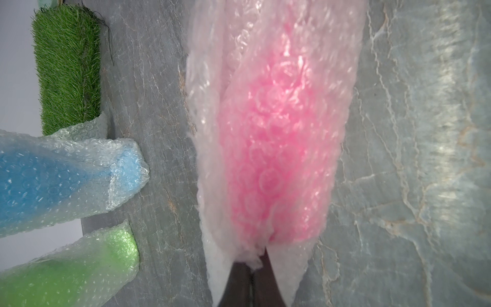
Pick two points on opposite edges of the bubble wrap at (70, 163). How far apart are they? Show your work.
Physical span ~ 11.3 cm
Endpoints: (68, 128), (75, 218)
Apparent span = sqrt((75 - 68)**2 + (218 - 128)**2) = 90 px
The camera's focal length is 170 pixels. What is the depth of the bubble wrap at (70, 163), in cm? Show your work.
Depth = focal length * physical span / apparent span = 170 * 11.3 / 90 = 21.3 cm
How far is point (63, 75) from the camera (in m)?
0.307
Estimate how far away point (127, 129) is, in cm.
29.6
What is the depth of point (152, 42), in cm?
24.6
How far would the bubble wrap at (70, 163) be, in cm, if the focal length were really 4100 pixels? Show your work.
Depth = focal length * physical span / apparent span = 4100 * 11.3 / 90 = 514.8 cm
